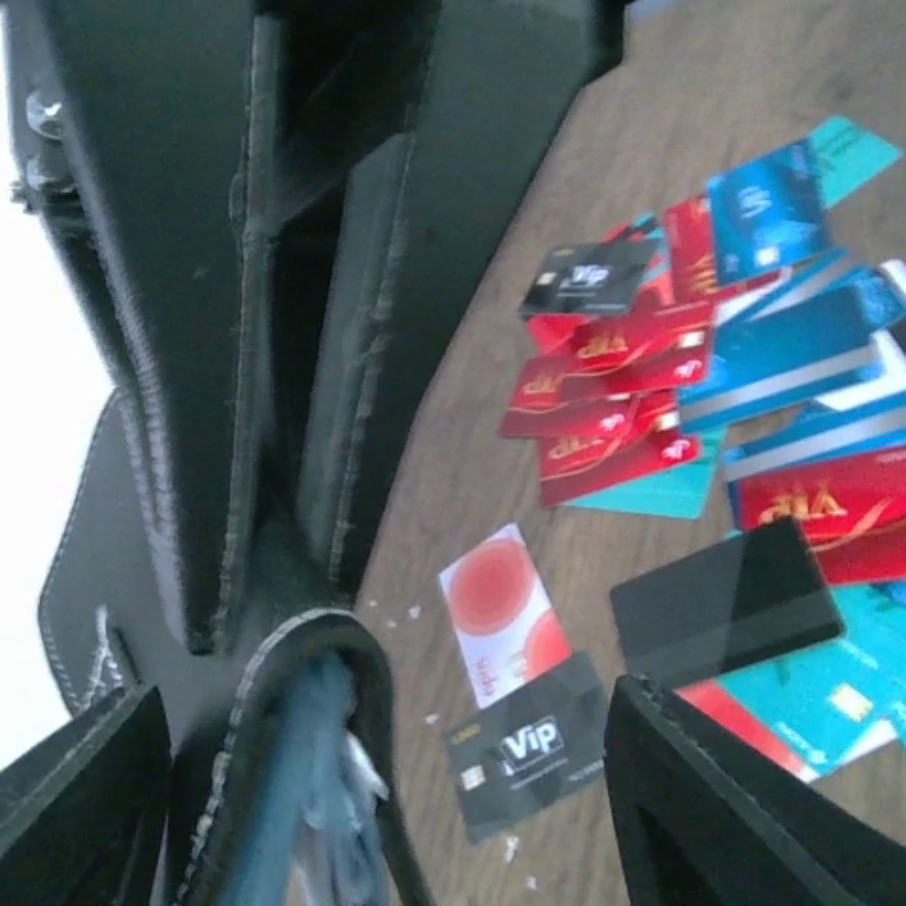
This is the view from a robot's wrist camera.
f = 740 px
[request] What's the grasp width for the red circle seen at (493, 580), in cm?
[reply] 5.3 centimetres.
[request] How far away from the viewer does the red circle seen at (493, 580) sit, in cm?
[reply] 38.8 centimetres.
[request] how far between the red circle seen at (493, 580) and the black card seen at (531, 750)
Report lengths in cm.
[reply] 9.1 centimetres.
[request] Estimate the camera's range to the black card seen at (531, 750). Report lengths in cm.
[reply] 32.6 centimetres.
